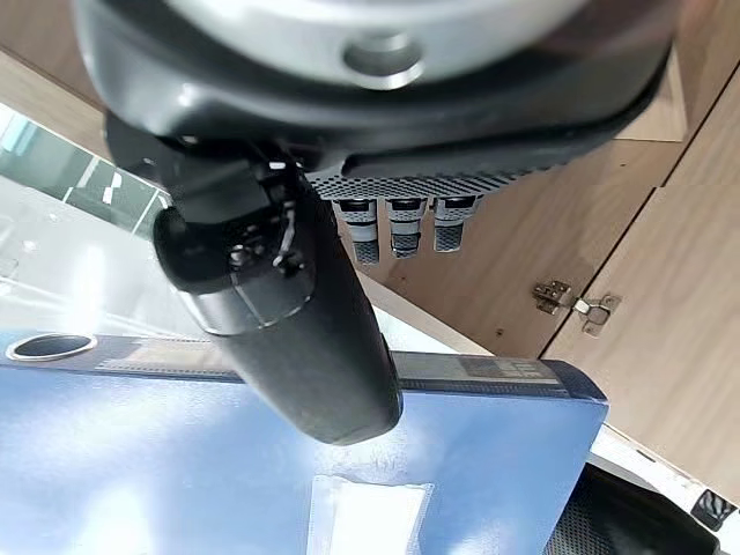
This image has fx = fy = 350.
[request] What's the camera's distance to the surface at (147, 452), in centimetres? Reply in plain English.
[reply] The camera sees the surface at (147, 452) at a depth of 17.9cm.
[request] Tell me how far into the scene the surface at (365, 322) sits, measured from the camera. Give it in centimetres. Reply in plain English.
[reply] The depth of the surface at (365, 322) is 8.4cm.
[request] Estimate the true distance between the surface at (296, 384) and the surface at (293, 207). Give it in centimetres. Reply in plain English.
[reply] Taking depth into account, the surface at (296, 384) and the surface at (293, 207) are 3.9cm apart.
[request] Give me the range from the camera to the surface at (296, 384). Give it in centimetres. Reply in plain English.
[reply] The surface at (296, 384) sits 7.7cm from the camera.
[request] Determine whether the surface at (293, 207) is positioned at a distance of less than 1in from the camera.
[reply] No.
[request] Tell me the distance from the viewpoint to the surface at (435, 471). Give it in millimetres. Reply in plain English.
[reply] The surface at (435, 471) sits 195mm from the camera.
